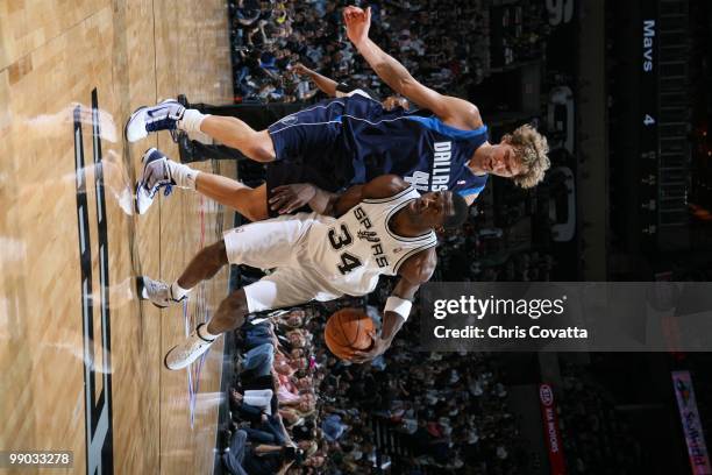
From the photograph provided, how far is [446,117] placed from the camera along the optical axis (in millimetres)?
4711

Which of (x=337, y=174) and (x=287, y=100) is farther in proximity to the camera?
(x=287, y=100)

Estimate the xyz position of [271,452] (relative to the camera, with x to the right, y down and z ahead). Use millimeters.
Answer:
(-823, 2094, 7754)

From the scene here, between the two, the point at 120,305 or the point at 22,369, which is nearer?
the point at 22,369

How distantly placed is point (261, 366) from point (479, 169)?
475 centimetres

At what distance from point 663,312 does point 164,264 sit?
747cm

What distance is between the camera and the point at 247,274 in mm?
9984

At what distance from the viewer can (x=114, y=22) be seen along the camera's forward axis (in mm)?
4211

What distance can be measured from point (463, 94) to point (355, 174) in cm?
821

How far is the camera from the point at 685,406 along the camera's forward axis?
10.7 meters

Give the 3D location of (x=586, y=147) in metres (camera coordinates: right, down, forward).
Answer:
(3.71, -1.45, 12.77)

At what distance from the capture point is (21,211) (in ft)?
8.61

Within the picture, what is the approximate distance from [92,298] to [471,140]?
2414mm

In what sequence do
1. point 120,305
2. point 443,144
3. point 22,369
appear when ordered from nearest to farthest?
point 22,369 → point 120,305 → point 443,144

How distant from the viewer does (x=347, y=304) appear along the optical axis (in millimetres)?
10156

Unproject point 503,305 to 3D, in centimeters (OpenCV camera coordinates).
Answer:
(171, 79, 926)

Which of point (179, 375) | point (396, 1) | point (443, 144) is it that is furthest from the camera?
point (396, 1)

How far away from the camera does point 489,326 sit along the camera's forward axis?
8.80 m

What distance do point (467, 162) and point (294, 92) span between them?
20.6 ft

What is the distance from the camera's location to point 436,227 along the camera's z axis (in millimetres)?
4133

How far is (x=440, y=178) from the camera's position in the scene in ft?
16.0

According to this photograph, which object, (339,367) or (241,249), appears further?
(339,367)

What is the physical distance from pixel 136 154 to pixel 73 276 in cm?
157
